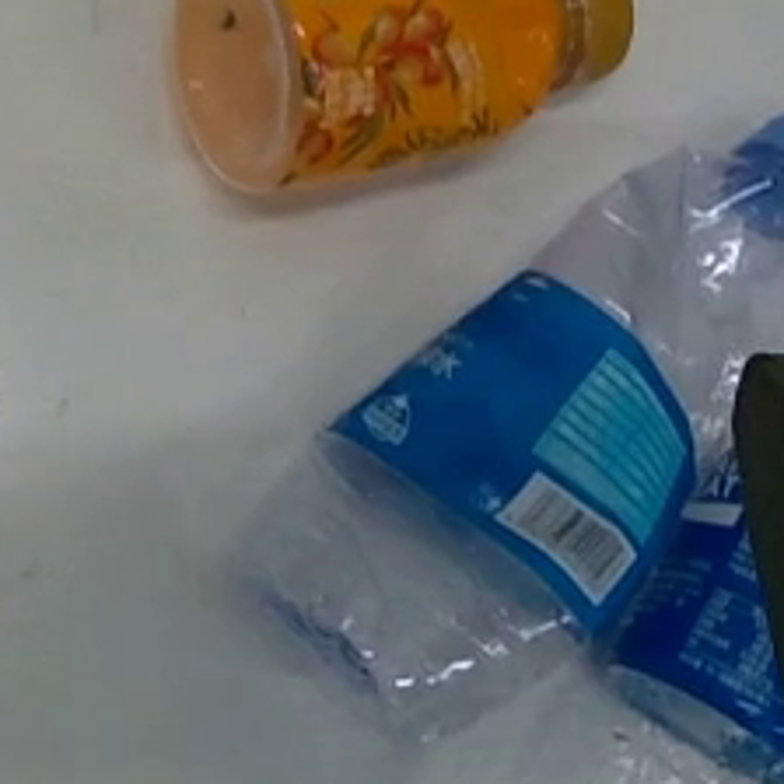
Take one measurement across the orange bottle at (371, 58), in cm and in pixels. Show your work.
Actual size ~ 12.0 cm
Edges: (175, 65), (623, 50)
Size in the image = sqrt((623 - 175)**2 + (65 - 50)**2) = 448 px
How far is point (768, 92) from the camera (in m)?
0.43
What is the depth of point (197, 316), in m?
0.35
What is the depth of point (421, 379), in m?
0.33
